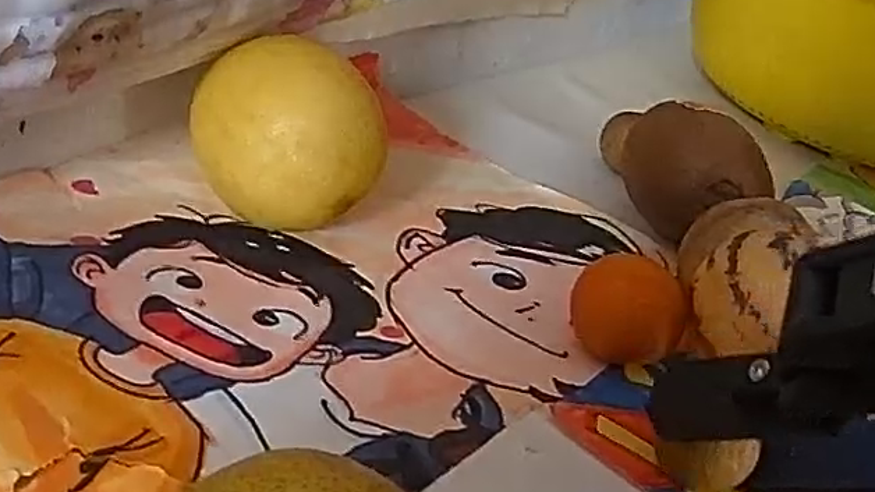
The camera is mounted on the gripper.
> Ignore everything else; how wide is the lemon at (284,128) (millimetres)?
53 millimetres wide.
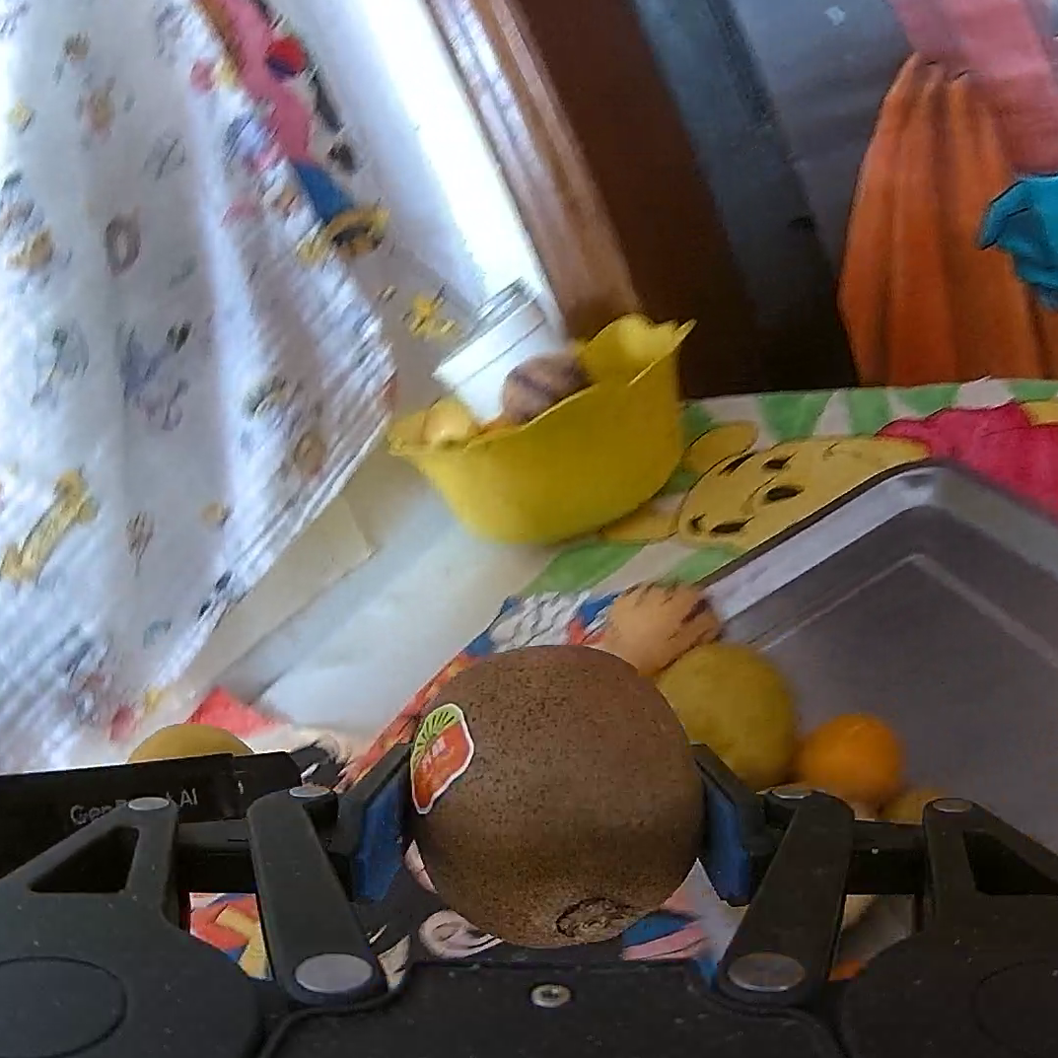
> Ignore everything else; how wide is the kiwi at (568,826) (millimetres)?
46 millimetres wide.
